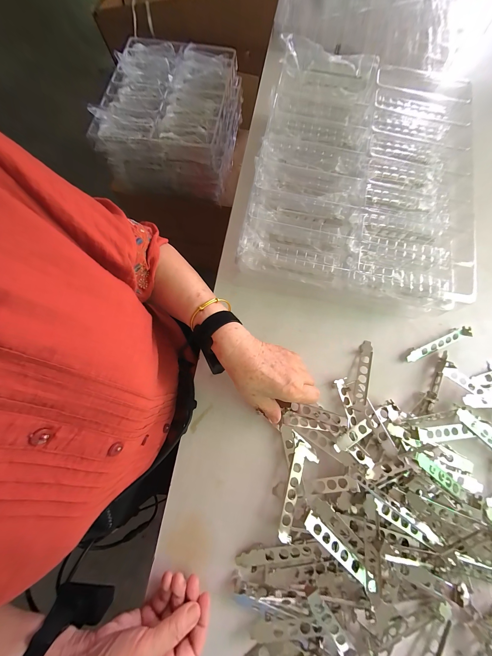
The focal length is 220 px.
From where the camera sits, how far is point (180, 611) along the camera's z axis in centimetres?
26.9

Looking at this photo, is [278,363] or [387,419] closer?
[278,363]

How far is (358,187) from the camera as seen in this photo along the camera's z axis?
0.36m

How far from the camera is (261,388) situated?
0.28 metres

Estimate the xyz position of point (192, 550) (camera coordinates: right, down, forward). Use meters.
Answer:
(-0.073, 0.308, 0.311)

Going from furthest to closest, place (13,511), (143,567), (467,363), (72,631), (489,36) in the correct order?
1. (143,567)
2. (489,36)
3. (467,363)
4. (72,631)
5. (13,511)

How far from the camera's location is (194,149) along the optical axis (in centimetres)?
57.9

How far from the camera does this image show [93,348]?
0.19m

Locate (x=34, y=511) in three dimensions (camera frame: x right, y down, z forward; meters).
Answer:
(-0.157, 0.136, 0.167)

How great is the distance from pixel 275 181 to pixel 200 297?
24.2 cm

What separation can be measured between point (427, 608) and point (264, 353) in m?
0.40

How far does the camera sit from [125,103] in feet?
2.01

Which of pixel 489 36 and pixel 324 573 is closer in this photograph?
pixel 324 573

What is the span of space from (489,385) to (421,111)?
49.1cm

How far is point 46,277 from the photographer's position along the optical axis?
0.17 metres

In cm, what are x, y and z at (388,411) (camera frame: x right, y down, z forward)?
(22.1, 12.9, 34.9)

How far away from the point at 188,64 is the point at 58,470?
1.00m

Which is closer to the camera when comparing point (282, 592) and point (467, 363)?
point (282, 592)

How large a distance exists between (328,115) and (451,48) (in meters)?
0.38

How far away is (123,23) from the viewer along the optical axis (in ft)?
3.20

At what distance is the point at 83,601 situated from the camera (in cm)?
28.8

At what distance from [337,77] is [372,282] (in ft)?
1.23

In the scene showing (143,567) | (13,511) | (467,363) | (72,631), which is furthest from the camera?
(143,567)
